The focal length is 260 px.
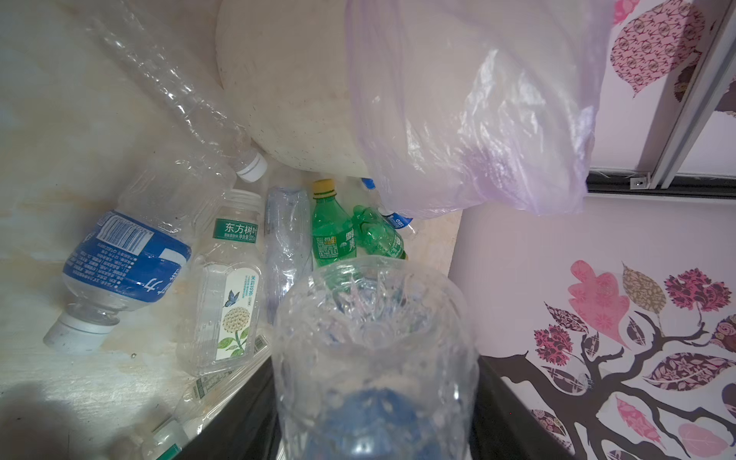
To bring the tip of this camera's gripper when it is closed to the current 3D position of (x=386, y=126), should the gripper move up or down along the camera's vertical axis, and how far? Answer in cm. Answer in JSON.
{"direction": "up", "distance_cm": 9.2}

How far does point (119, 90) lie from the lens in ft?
0.696

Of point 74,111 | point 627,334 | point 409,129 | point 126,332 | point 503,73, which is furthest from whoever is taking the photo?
point 627,334

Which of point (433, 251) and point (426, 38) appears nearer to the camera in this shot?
point (426, 38)

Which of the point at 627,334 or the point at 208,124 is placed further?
the point at 627,334

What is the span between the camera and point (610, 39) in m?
0.380

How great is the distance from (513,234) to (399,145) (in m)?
0.752

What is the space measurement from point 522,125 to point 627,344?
2.419 feet

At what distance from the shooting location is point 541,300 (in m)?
0.673

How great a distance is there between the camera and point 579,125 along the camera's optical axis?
0.097m

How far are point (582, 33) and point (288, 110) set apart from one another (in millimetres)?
188

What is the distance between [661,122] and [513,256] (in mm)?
400

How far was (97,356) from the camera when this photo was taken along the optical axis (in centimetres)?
22.0

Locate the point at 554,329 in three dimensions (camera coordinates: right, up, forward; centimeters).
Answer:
(45.4, -25.6, 64.0)

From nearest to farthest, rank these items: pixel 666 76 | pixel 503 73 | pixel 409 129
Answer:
1. pixel 503 73
2. pixel 409 129
3. pixel 666 76

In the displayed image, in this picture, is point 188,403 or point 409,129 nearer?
point 409,129

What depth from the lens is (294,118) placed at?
0.213 metres

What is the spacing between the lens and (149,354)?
9.71 inches

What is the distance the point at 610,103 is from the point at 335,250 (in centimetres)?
56.5

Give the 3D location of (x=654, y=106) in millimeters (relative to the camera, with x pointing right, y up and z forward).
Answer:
(497, 185, 452)

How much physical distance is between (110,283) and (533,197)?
0.890ft

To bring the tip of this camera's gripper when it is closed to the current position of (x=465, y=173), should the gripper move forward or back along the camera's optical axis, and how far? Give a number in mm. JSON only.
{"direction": "forward", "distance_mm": 31}

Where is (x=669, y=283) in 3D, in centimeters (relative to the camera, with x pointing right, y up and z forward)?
(63.9, -13.1, 55.1)

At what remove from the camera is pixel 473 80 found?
9.6 cm

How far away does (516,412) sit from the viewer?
6.3 centimetres

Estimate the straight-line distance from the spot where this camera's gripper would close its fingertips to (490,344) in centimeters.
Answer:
74.9

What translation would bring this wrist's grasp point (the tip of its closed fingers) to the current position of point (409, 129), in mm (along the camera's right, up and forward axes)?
(18, 89, 23)
